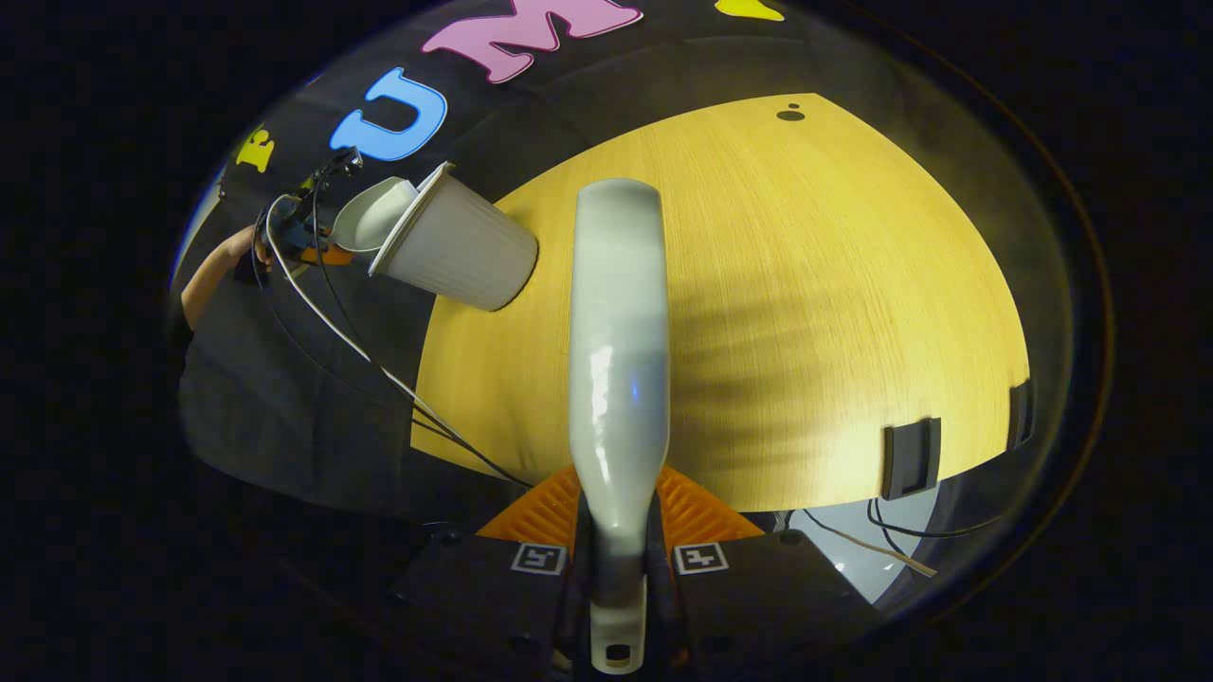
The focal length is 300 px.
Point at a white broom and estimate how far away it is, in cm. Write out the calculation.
Position in the image: (618, 361)
Endpoints: (569, 426), (669, 426)
Apparent size = 669 - 569 = 100 px
True size ~ 3.4 cm
Depth = focal length * true size / apparent size = 300 * 3.4 / 100 = 10.2 cm
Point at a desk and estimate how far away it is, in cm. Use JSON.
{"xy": [835, 313], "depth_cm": 23.6}
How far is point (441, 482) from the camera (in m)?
0.81
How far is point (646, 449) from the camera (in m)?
0.09
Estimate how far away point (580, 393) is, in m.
0.10
